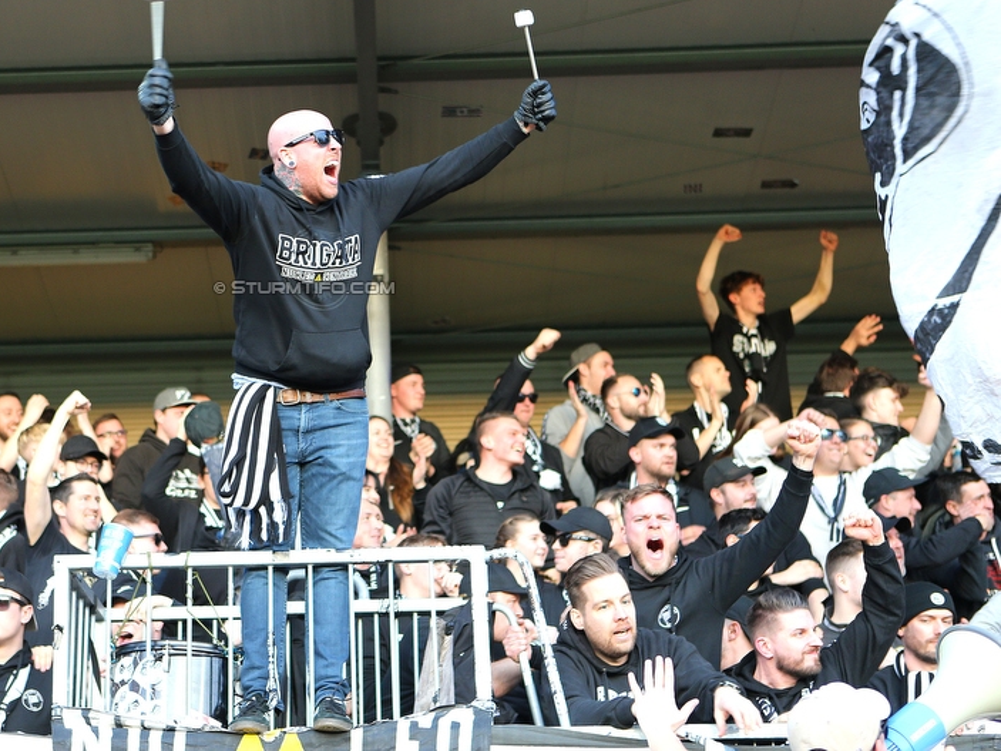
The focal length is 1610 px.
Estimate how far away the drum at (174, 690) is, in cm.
525.8
